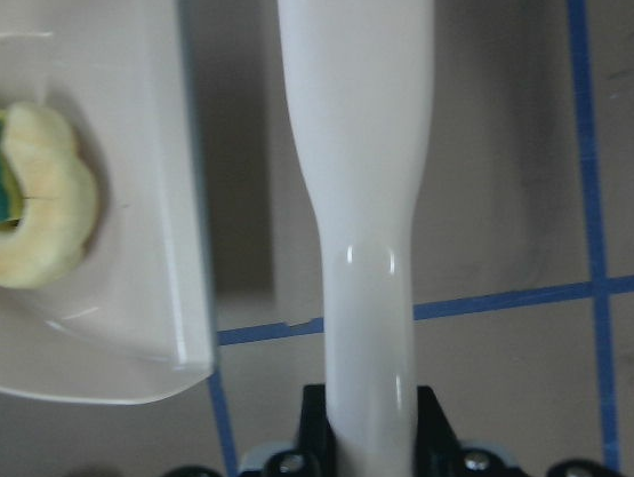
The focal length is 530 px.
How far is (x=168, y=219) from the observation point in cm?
32.4

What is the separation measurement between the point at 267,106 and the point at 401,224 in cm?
19.7

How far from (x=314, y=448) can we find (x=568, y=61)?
0.854 feet

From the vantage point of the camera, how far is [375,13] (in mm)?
131

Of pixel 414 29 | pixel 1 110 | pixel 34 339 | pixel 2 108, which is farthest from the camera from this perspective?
pixel 34 339

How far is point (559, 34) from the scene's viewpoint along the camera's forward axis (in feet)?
0.931

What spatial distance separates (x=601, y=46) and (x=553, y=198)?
0.087 meters

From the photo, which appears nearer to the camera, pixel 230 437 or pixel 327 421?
pixel 327 421

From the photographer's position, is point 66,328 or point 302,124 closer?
point 302,124

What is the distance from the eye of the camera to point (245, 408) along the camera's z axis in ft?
1.173

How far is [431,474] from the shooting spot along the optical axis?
0.123 metres

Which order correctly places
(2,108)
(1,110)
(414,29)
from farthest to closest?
(2,108) → (1,110) → (414,29)

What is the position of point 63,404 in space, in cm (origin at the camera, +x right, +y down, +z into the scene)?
(-17.6, 11.5, 37.5)

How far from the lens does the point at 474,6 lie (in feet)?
0.940

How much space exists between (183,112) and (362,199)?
0.663ft

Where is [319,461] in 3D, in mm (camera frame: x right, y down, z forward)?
(1, 49, 118)

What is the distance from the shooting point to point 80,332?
357 millimetres

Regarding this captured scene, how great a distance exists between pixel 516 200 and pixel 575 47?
90 millimetres

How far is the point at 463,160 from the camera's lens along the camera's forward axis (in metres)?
0.305

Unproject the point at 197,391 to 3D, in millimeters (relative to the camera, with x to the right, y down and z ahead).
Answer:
(-80, 103, 360)

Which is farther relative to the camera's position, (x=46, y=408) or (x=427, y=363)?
(x=46, y=408)

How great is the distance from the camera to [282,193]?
32.4cm

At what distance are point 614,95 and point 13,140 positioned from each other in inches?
12.90
